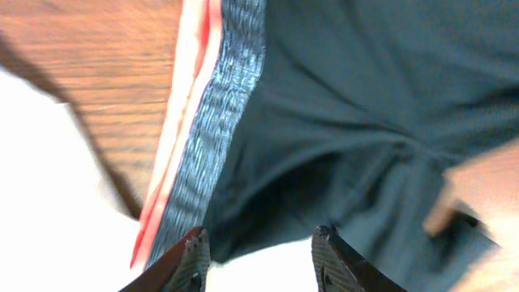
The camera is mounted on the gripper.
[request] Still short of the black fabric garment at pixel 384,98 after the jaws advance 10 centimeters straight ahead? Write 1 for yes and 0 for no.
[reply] 1
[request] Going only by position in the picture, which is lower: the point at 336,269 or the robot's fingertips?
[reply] the point at 336,269
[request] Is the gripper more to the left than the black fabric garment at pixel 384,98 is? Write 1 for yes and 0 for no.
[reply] 1
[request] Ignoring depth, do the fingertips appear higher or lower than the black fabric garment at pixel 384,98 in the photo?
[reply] lower
